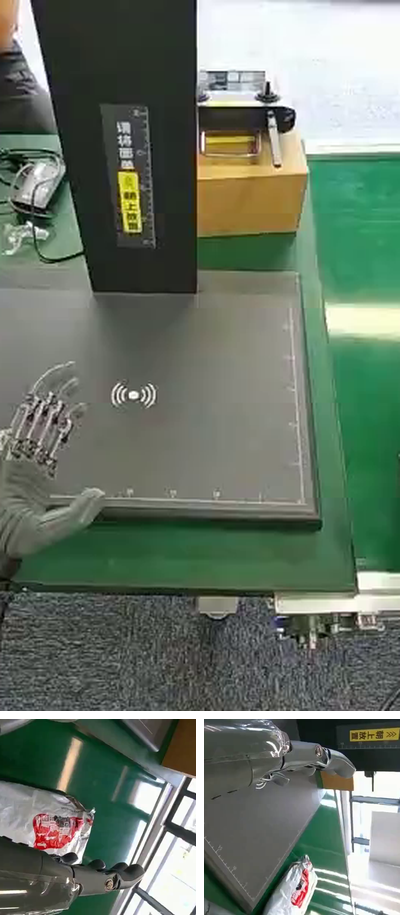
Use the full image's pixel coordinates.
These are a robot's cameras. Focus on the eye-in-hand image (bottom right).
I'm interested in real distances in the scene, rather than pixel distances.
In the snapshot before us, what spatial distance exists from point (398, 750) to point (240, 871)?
33.8 centimetres

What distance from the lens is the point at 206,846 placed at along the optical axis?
217 mm

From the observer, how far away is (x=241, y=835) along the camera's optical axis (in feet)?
0.866

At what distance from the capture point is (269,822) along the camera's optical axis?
320 mm

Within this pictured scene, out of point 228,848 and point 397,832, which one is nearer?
point 228,848

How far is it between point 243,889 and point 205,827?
12.0 centimetres

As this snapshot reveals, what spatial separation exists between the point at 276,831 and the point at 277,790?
0.257ft

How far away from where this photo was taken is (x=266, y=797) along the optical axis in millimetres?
310

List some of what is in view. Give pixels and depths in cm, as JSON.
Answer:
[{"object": "parcel", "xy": [295, 888], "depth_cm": 40.6}]

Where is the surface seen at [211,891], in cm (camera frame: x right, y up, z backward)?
(-12.4, -10.2, -24.4)

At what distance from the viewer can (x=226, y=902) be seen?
267 mm

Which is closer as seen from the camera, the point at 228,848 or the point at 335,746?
the point at 228,848

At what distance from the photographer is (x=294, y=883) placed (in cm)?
40.8

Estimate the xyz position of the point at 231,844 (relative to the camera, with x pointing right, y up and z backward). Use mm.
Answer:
(-98, -39, -250)

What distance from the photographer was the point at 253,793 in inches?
11.03

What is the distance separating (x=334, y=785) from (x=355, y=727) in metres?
0.243

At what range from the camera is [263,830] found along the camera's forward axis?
30.8 centimetres
